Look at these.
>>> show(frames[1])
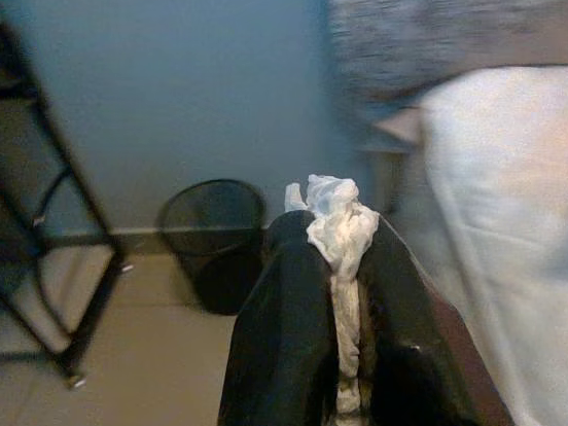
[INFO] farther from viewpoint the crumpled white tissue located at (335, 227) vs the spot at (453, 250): the spot at (453, 250)
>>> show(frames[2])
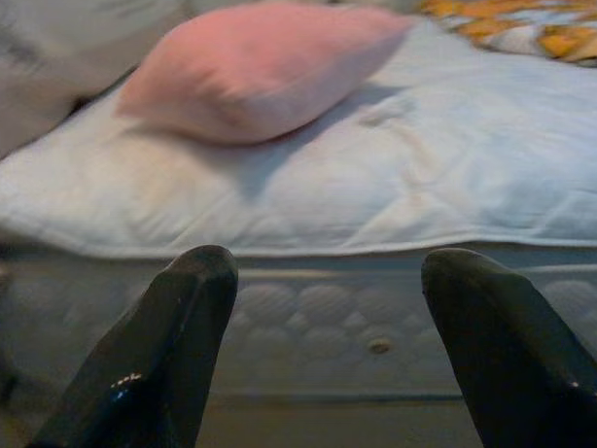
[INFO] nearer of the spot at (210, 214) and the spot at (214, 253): the spot at (214, 253)
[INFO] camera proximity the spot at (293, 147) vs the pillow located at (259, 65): the pillow located at (259, 65)
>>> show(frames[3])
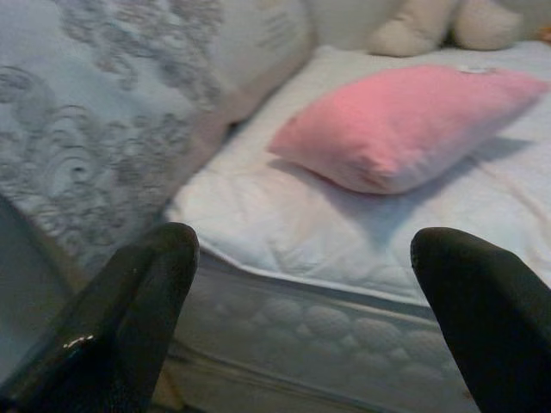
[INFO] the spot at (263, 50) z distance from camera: 887 millimetres
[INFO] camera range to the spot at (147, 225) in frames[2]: 445 millimetres
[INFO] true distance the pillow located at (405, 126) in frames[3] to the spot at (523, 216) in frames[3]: 219 millimetres
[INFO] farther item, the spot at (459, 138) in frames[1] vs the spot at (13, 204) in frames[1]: the spot at (13, 204) in frames[1]
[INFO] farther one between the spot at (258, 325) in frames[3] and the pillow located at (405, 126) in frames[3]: the spot at (258, 325) in frames[3]
